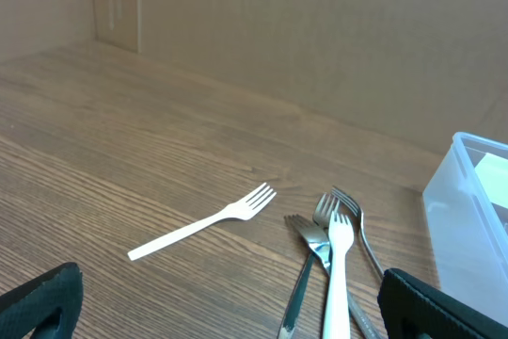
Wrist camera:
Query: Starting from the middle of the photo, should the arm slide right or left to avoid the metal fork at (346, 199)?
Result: left
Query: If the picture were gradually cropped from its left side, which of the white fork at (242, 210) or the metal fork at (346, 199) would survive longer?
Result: the metal fork
